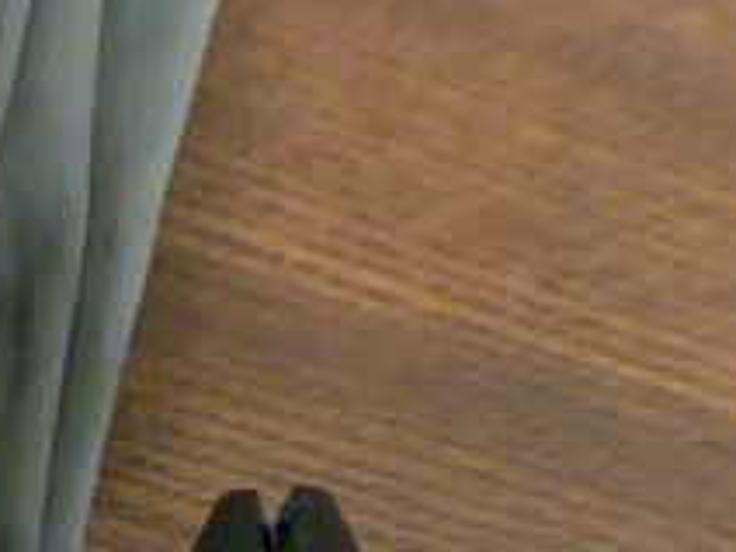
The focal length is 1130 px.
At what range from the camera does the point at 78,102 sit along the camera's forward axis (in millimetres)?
152

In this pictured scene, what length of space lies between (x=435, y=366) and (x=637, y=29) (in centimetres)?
6.3

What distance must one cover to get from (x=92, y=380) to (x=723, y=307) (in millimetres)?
90

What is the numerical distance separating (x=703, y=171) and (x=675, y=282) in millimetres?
18

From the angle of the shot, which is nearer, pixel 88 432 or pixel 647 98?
pixel 88 432

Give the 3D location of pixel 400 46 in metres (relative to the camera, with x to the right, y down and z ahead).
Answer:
(0.005, -0.034, 0.167)

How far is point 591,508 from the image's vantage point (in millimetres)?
157

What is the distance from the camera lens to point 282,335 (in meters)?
0.154

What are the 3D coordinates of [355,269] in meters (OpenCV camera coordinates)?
(-0.002, -0.001, 0.158)

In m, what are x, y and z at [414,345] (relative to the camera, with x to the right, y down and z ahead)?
(0.006, 0.009, 0.157)

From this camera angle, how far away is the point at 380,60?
16.6 centimetres

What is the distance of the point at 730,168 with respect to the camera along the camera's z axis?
0.173 metres

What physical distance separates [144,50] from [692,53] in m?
0.085

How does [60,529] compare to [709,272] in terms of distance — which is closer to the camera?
[60,529]

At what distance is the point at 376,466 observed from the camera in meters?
0.152

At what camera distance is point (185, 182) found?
0.156 m

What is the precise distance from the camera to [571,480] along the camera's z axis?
0.157 m

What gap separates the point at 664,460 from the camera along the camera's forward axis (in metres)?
0.161

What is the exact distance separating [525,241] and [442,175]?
0.015 m
